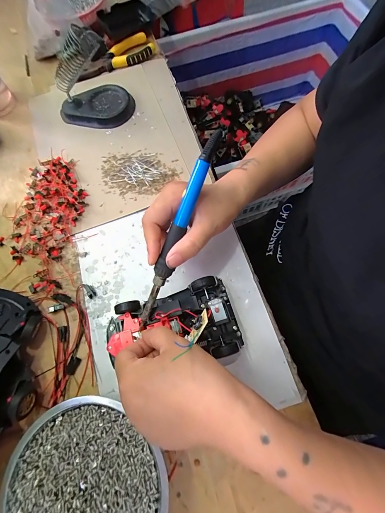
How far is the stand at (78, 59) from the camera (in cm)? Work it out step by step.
Edge pixels: (71, 25), (122, 124)
True span ≈ 16.3 cm
Span in the image = √((122 - 71)² + (124 - 25)²) = 111 px
Focal length ≈ 250 px
Distance from the camera = focal length · true span / span in the image = 250 · 16.3 / 111 = 36.7 cm
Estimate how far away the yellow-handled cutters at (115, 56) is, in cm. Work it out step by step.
Edge pixels: (78, 79), (155, 45)
True span ≈ 15.1 cm
Span in the image = √((155 - 78)² + (79 - 45)²) = 84 px
Distance from the camera = focal length · true span / span in the image = 250 · 15.1 / 84 = 44.9 cm
